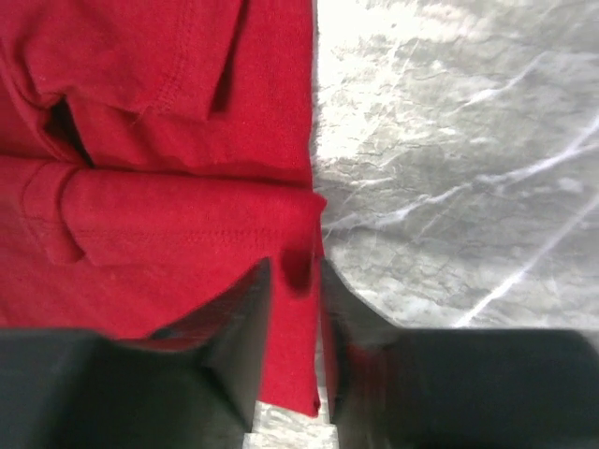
**Which is the more distant of pixel (x=35, y=149) and pixel (x=315, y=78)?**
pixel (x=35, y=149)

**Compute the depth of pixel (x=321, y=144) in camera coordinates. Give it in millimeters.**
163 mm

**Which of pixel (x=526, y=195) and pixel (x=571, y=72) is the camera farther from?**
pixel (x=526, y=195)

